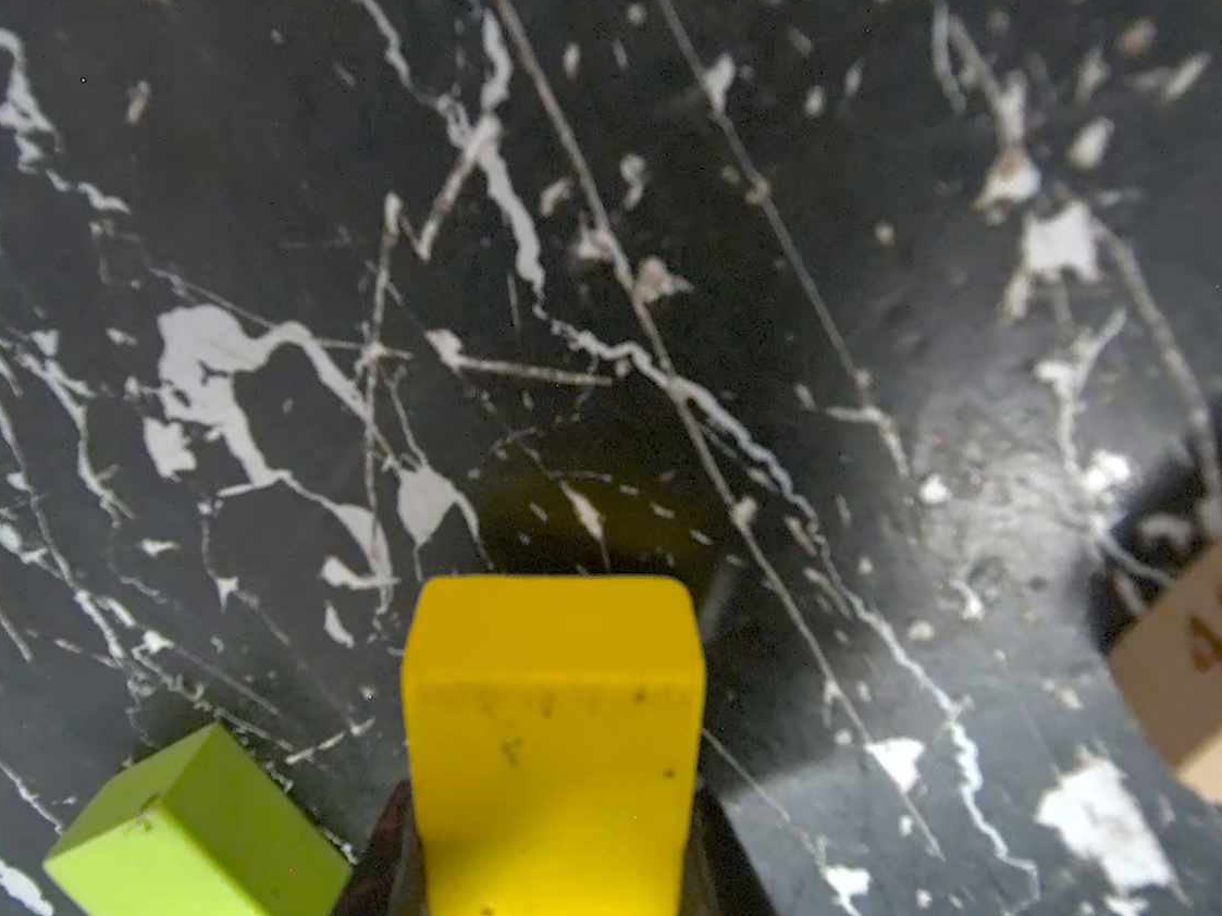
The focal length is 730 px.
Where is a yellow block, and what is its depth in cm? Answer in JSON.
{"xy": [554, 671], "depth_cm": 6.8}
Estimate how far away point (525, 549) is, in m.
0.088
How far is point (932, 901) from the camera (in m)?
0.096
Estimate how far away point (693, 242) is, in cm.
7.1
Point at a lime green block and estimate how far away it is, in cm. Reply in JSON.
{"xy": [192, 857], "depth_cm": 9.9}
